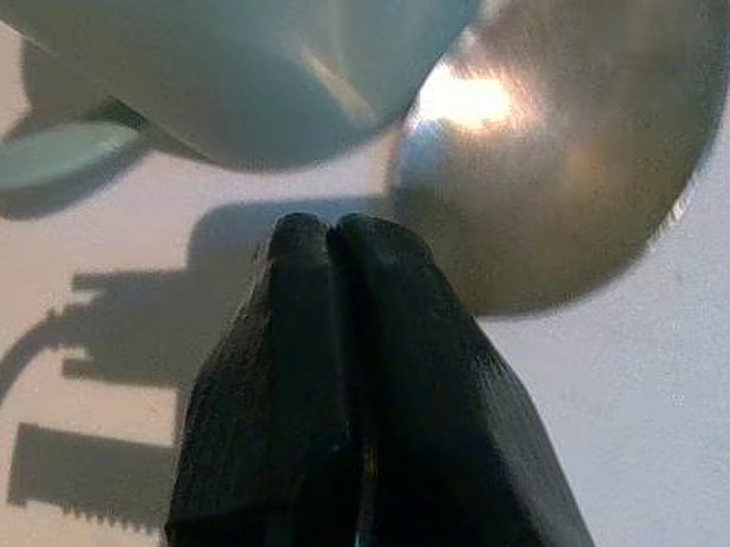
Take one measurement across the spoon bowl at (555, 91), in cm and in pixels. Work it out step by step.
Actual span ≈ 4.4 cm
Edge pixels: (488, 23), (673, 212)
Span in pixels = sqrt((673 - 488)^2 + (212 - 23)^2) = 264 px
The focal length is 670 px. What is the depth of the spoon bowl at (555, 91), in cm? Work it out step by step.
Depth = focal length * actual span / span in pixels = 670 * 4.4 / 264 = 11.2 cm
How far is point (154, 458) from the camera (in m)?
0.128
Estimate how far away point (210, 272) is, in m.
0.134
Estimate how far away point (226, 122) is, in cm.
11.4
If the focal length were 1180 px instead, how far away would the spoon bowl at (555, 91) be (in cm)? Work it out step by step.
Depth = focal length * actual span / span in pixels = 1180 * 4.4 / 264 = 19.7 cm
